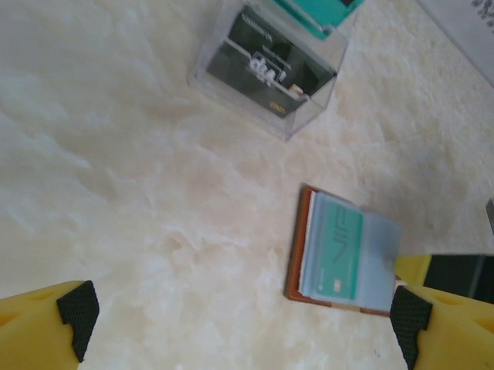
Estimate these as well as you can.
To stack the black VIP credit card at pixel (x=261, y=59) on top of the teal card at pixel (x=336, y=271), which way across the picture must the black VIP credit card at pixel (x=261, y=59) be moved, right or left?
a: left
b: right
b
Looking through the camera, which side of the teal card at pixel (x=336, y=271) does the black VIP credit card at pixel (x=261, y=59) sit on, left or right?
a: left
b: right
a
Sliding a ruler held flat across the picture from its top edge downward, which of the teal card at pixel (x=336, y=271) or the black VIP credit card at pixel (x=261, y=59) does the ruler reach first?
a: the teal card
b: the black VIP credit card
b
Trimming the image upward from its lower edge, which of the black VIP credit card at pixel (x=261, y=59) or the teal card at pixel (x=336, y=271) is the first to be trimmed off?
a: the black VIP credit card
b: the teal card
b
